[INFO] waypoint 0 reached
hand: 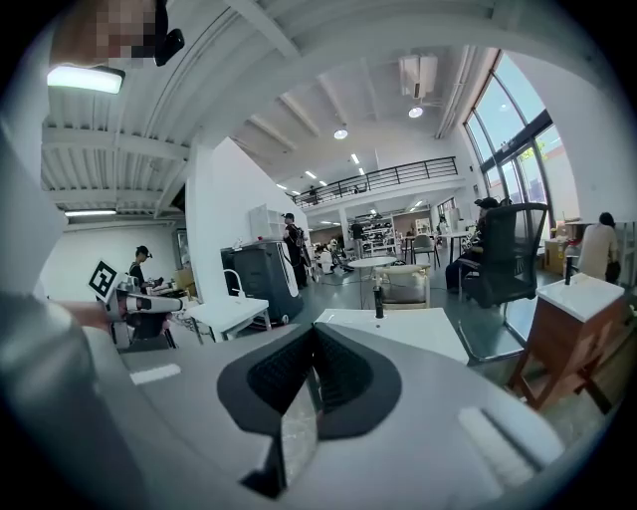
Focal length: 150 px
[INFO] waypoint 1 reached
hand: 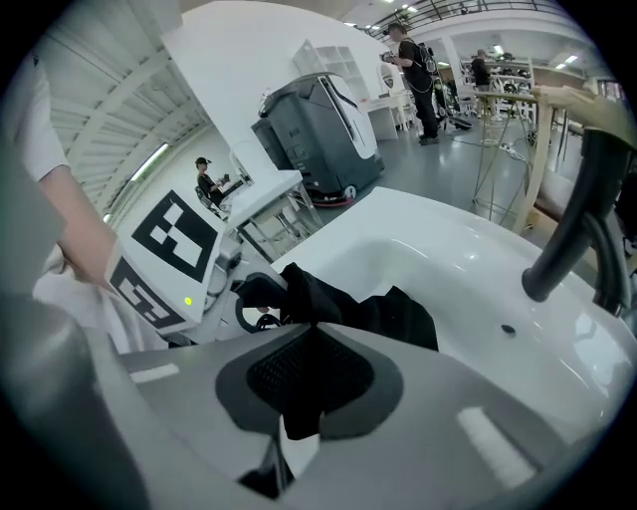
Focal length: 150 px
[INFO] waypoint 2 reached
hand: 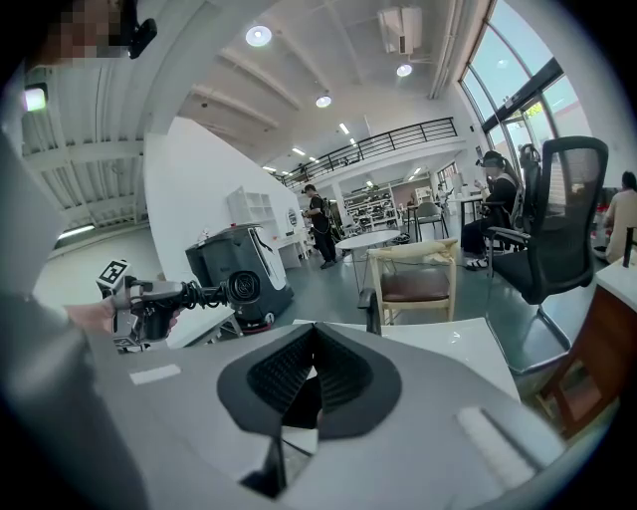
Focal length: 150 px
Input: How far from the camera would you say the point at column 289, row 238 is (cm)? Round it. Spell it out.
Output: three hundred fifty-five centimetres
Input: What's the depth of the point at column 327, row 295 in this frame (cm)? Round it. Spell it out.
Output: one hundred eighty-two centimetres
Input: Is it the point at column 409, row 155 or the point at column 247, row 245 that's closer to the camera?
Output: the point at column 247, row 245
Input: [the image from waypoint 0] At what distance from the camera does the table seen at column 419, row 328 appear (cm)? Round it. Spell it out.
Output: fifty-nine centimetres
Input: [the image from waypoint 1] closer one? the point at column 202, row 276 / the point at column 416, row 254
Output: the point at column 202, row 276
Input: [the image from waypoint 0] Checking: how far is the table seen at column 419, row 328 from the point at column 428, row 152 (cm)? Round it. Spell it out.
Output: seven hundred six centimetres
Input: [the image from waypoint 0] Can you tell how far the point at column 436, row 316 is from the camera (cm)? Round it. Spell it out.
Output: sixty-one centimetres
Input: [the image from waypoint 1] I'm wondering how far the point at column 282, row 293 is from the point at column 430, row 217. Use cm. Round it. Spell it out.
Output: twenty-six centimetres
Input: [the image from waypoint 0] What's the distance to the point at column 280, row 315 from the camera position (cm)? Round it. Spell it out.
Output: one hundred sixty-six centimetres
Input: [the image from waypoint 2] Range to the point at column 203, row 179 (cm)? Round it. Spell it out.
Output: two hundred twenty-one centimetres
